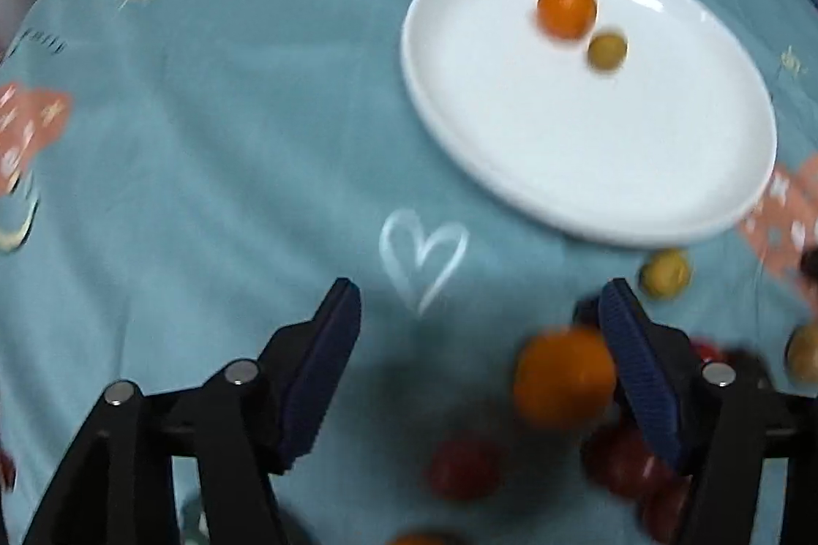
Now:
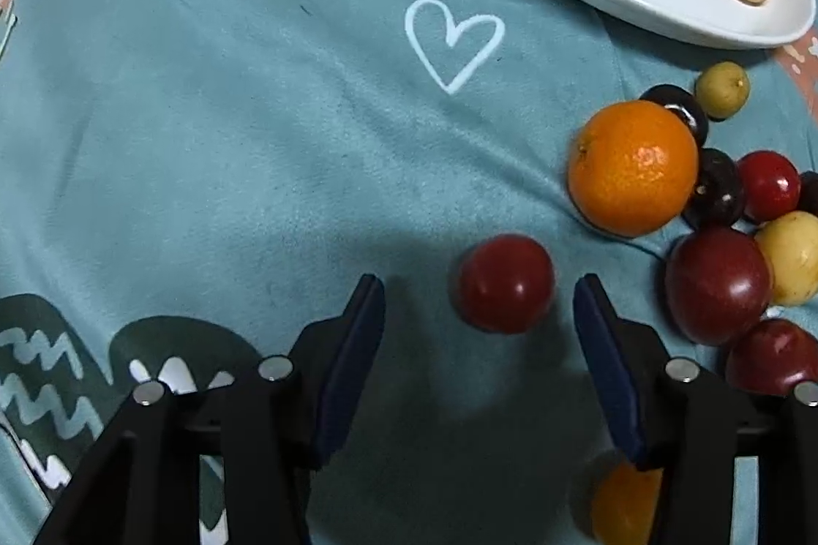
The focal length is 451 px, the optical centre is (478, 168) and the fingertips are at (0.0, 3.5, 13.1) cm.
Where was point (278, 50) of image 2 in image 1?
[275, 271]
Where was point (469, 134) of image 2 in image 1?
[434, 353]
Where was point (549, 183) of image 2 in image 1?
[499, 390]
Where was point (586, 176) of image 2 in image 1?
[525, 395]
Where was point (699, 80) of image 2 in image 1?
[644, 269]
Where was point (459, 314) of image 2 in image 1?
[429, 490]
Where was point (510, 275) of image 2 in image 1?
[461, 474]
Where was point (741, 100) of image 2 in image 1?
[682, 285]
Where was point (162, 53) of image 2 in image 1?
[178, 265]
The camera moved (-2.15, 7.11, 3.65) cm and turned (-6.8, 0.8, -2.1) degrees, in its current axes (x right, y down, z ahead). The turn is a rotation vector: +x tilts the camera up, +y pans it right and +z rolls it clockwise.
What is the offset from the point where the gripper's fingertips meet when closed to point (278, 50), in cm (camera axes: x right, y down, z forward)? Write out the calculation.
In image 1: (275, 271)
Lens distortion: too large to triangulate
Depth ≈ 16.3 cm
Right of the camera ≈ -8.0 cm
Down from the camera ≈ -4.7 cm
From the fingertips = (right, down, depth) - fingertips = (-8.0, -4.7, 16.3) - (0.0, 3.5, 13.1) = (-8.0, -8.2, 3.2) cm
Between the fingers? no
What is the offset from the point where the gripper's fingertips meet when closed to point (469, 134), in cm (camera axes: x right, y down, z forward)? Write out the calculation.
In image 1: (434, 353)
Lens distortion: too large to triangulate
Depth ≈ 16.2 cm
Right of the camera = (x - centre x) * depth / focal length = (469 - 478) * 16.2 / 451 = -0.3 cm
Down from the camera = (y - centre y) * depth / focal length = (134 - 168) * 16.2 / 451 = -1.2 cm
From the fingertips = (right, down, depth) - fingertips = (-0.3, -1.2, 16.2) - (0.0, 3.5, 13.1) = (-0.3, -4.7, 3.1) cm
Between the fingers? no
